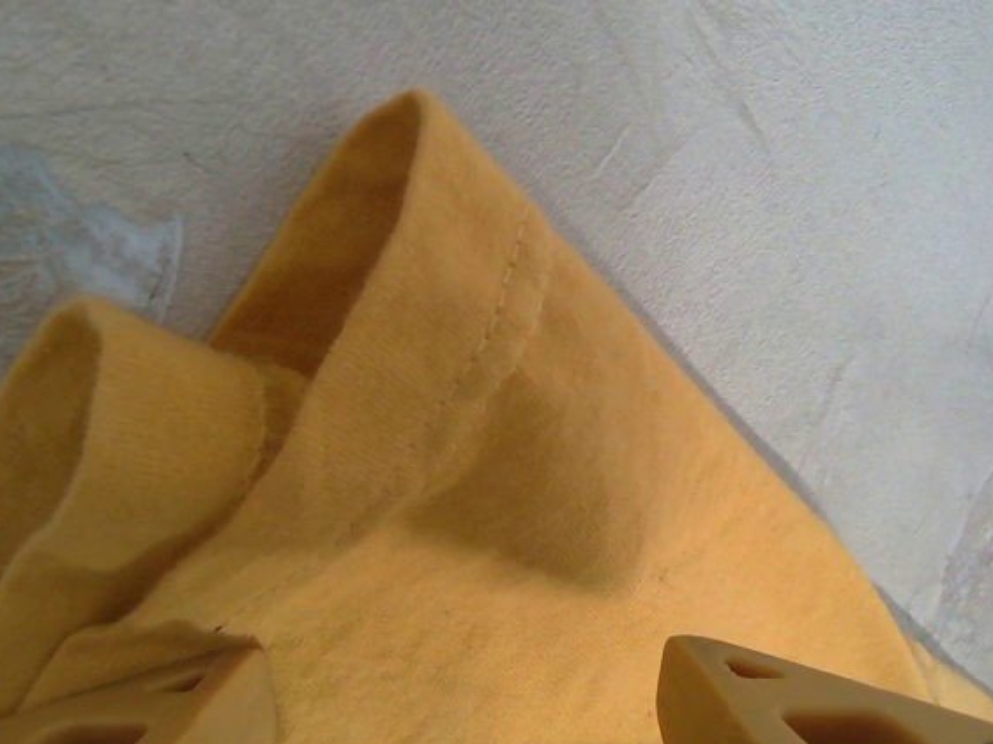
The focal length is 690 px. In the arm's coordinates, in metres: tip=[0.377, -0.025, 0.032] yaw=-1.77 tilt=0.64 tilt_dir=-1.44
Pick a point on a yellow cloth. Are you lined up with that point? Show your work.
Yellow cloth: pixel (430, 476)
Spot straight below the gripper: (402, 622)
Offset right in the image ≈ 0.001 m
Offset up in the image ≈ 0.026 m
Image right, in the arm's axes = (cos(yaw), sin(yaw)) = (cos(-1.77), sin(-1.77)) = (-0.198, -0.980)
Image up, in the arm's axes = (-sin(yaw), cos(yaw)) = (0.980, -0.198)
Move = offset right · image right + offset up · image up = 0.001 · (-0.198, -0.980) + 0.026 · (0.980, -0.198) = (0.025, -0.006) m
Target = tip + move = (0.377, -0.025) + (0.025, -0.006) = (0.402, -0.031) m
Distance to move = √(0.025² + (-0.006)²) = 0.026 m
Lined up (within 0.02 m)? 0.026 ≥ 0.02, so no
